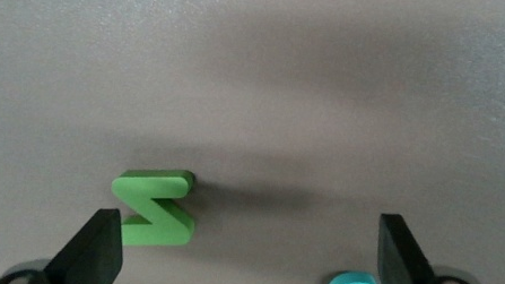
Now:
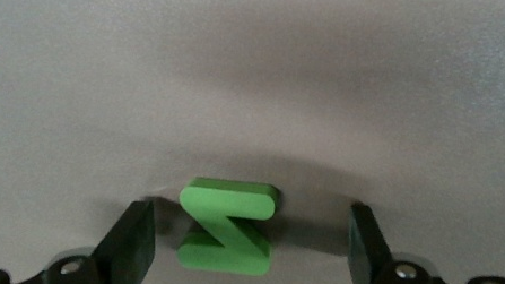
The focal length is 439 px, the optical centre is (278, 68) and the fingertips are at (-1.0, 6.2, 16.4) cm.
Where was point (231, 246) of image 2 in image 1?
[157, 223]
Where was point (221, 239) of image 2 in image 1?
[149, 218]
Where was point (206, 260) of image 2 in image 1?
[139, 237]
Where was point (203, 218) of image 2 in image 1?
[133, 202]
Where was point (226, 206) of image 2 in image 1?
[150, 190]
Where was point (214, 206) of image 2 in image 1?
[140, 191]
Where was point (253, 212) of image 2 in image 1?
[171, 192]
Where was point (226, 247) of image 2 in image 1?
[154, 224]
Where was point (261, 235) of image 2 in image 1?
[183, 211]
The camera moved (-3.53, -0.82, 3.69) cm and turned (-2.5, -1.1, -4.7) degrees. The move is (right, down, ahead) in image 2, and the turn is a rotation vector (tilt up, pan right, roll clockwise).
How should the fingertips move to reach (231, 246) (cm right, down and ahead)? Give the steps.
In image 1: (157, 223)
Lens distortion: small
With the camera's turn undone = (157, 223) rotated by (2.5, 1.1, 4.7) degrees = (156, 191)
Disparity in x = 156 − 231 = -75 px
Pixels from centre = 156 − 278 = -122 px
Depth = (focal length × move right − pixels from centre × move ahead) ÷ disparity = (439 × (-3.53) − (-122) × 3.69) ÷ (-75) = (-1549.67 − (-450.18)) ÷ (-75) = -1099.49 ÷ (-75) = 14.7 cm
Right of the camera = (x − centre x) × depth ÷ focal length = (231 − 278) × 14.7 ÷ 439 = -1.6 cm
Down from the camera = (y − centre y) × depth ÷ focal length = (246 − 68) × 14.7 ÷ 439 = 6.0 cm
From the fingertips = (right, down, depth) − fingertips = (-1.6, 6.0, 14.7) − (-1.0, 6.2, 16.4) = (-0.6, -0.2, -1.7) cm
Would closing now pinch that exact spot? yes
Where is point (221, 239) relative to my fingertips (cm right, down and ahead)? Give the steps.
In image 1: (149, 218)
Lens distortion: small
With the camera's turn undone = (149, 218) rotated by (2.5, 1.1, 4.7) degrees = (149, 186)
Disparity in x = 149 − 221 = -72 px
Pixels from centre = 149 − 278 = -129 px
Depth = (focal length × move right − pixels from centre × move ahead) ÷ disparity = (439 × (-3.53) − (-129) × 3.69) ÷ (-72) = (-1549.67 − (-476.01)) ÷ (-72) = -1073.66 ÷ (-72) = 14.9 cm
Right of the camera = (x − centre x) × depth ÷ focal length = (221 − 278) × 14.9 ÷ 439 = -1.9 cm
Down from the camera = (y − centre y) × depth ÷ focal length = (239 − 68) × 14.9 ÷ 439 = 5.8 cm
From the fingertips = (right, down, depth) − fingertips = (-1.9, 5.8, 14.9) − (-1.0, 6.2, 16.4) = (-0.9, -0.4, -1.5) cm
Would closing now pinch that exact spot? yes
